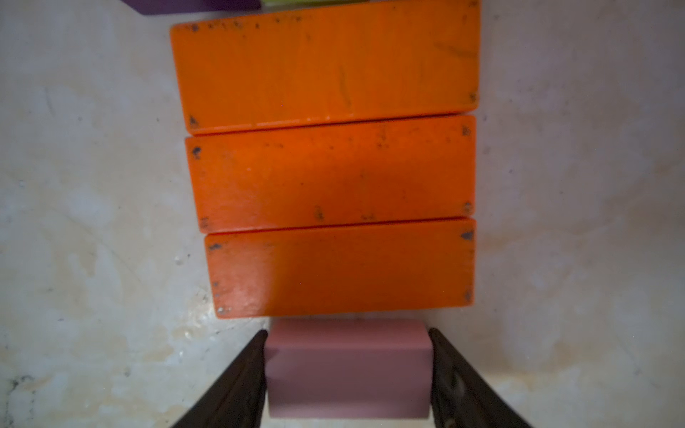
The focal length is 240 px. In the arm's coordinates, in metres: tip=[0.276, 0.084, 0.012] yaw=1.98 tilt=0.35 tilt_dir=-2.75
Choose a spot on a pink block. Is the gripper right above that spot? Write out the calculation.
Pink block: at (346, 369)
Going straight down, the gripper lands at: (344, 348)
Error right in the image ~ 0.000 m
Error up in the image ~ 0.000 m
Image right, in the arm's axes = (cos(yaw), sin(yaw)) = (cos(1.98), sin(1.98)) = (-0.398, 0.917)
Image up, in the arm's axes = (-sin(yaw), cos(yaw)) = (-0.917, -0.398)
Move = error right * image right + error up * image up = 0.000 * (-0.398, 0.917) + 0.000 * (-0.917, -0.398) = (0.000, 0.000) m
Target = tip + move = (0.276, 0.084) + (0.000, 0.000) = (0.276, 0.084) m
Length of the move = sqrt(0.000**2 + 0.000**2) = 0.000 m
Lined up (within 0.02 m)? 0.000 < 0.02, so yes
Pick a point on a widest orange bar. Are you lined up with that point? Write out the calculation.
Widest orange bar: at (365, 61)
Going straight down, the gripper lands at: (344, 348)
Error right in the image ~ 0.006 m
Error up in the image ~ 0.093 m
Image right, in the arm's axes = (cos(yaw), sin(yaw)) = (cos(1.98), sin(1.98)) = (-0.398, 0.917)
Image up, in the arm's axes = (-sin(yaw), cos(yaw)) = (-0.917, -0.398)
Move = error right * image right + error up * image up = 0.006 * (-0.398, 0.917) + 0.093 * (-0.917, -0.398) = (-0.088, -0.032) m
Target = tip + move = (0.276, 0.084) + (-0.088, -0.032) = (0.188, 0.052) m
Length of the move = sqrt((-0.088)**2 + (-0.032)**2) = 0.094 m
Lined up (within 0.02 m)? 0.094 >= 0.02, so no
